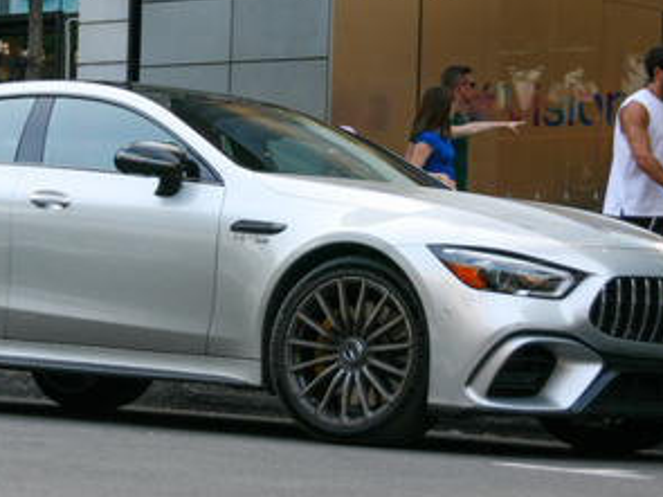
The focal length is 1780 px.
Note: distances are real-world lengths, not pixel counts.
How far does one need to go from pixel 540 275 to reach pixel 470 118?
28.3 feet

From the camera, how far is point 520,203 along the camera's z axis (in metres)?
7.50

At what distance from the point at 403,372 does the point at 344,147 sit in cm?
158

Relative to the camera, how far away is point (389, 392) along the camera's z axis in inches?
272

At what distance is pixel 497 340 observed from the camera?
661cm

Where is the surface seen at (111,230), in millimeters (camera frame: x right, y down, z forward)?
(-935, -75, 7548)

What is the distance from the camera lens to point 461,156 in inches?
464

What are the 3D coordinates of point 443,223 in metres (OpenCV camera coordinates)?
(0.43, -0.10, 6.84)

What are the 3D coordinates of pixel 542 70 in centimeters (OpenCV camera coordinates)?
(177, -149, 1501)

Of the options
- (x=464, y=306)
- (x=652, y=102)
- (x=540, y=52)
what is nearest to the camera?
(x=464, y=306)

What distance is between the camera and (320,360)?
7.03 metres

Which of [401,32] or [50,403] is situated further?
[401,32]

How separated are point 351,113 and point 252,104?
733 cm

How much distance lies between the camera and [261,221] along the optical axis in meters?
7.23

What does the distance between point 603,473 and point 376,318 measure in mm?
1027

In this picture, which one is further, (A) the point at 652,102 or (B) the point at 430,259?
(A) the point at 652,102

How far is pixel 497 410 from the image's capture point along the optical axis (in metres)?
6.61

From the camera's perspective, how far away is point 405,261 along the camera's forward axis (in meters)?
6.81

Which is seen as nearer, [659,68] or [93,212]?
[93,212]

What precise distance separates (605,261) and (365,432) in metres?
1.13

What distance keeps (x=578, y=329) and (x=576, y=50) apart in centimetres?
854

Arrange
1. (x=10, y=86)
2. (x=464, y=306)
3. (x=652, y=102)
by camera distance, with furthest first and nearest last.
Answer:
1. (x=652, y=102)
2. (x=10, y=86)
3. (x=464, y=306)

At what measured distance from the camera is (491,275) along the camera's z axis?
6.70 m
